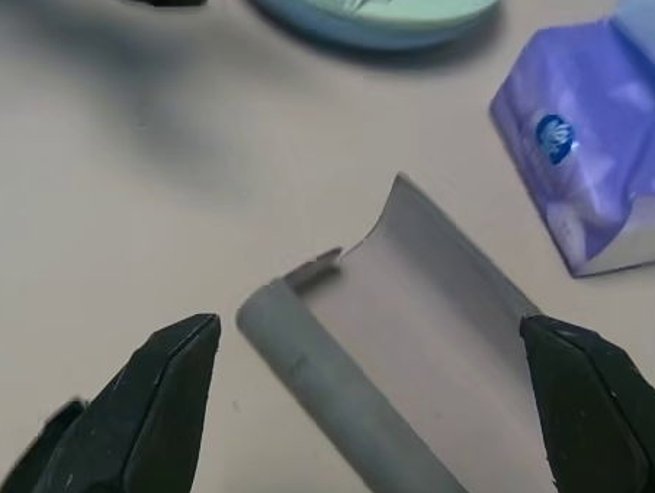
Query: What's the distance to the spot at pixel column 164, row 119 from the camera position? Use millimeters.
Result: 288 mm
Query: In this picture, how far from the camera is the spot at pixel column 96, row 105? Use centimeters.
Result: 28.3 cm
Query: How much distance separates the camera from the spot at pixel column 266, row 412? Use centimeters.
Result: 22.3 cm
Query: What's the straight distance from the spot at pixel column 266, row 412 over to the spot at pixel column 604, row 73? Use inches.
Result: 9.1 in
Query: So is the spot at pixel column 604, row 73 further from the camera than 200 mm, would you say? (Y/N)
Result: Y
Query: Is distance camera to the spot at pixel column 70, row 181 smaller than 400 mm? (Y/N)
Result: Y
